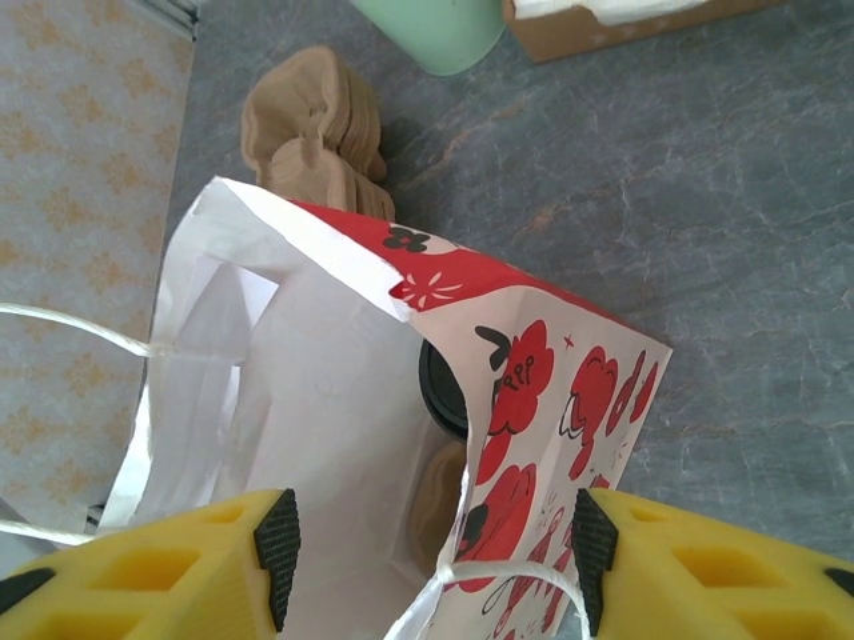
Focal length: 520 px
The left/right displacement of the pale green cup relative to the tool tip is 1.3 cm right.
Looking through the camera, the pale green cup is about 41.5 cm away.
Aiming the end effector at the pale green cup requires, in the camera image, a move up.
